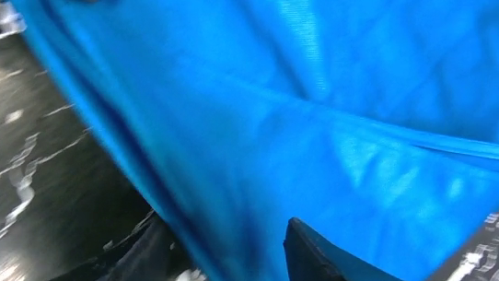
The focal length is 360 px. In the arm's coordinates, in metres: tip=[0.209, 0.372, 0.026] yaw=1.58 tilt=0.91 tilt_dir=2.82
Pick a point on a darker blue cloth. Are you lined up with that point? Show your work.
Darker blue cloth: pixel (332, 91)
Where the gripper would land, going straight down: (218, 224)
Error right in the image ≈ 0.063 m
Error up in the image ≈ 0.060 m
Image right, in the arm's axes = (cos(yaw), sin(yaw)) = (cos(1.58), sin(1.58)) = (-0.009, 1.000)
Image up, in the arm's axes = (-sin(yaw), cos(yaw)) = (-1.000, -0.009)
Move = error right × image right + error up × image up = 0.063 × (-0.009, 1.000) + 0.060 × (-1.000, -0.009) = (-0.061, 0.062) m
Goal = tip + move = (0.209, 0.372) + (-0.061, 0.062) = (0.148, 0.434) m
Length of the move = √((-0.061)² + 0.062²) = 0.087 m
Lined up (within 0.02 m)? 0.087 ≥ 0.02, so no
